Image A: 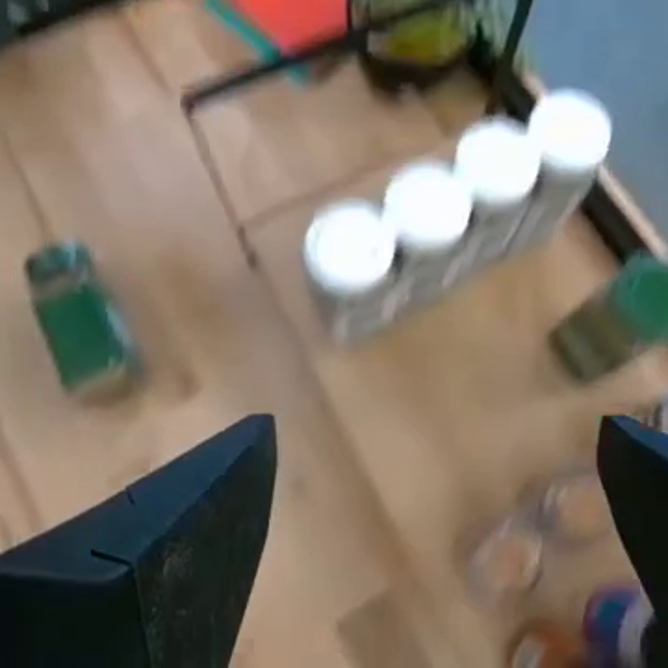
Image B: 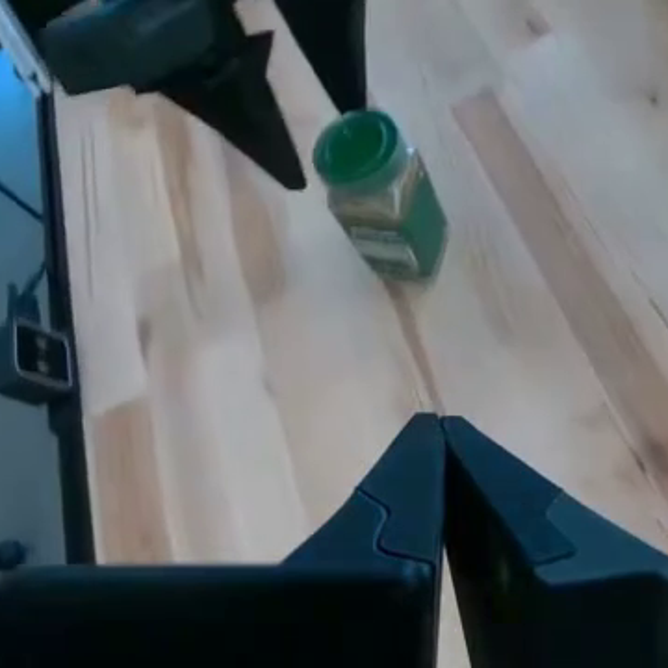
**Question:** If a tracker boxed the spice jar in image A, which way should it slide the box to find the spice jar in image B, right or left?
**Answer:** right

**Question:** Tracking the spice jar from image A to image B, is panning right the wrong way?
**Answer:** no

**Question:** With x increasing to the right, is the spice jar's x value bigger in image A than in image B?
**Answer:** no

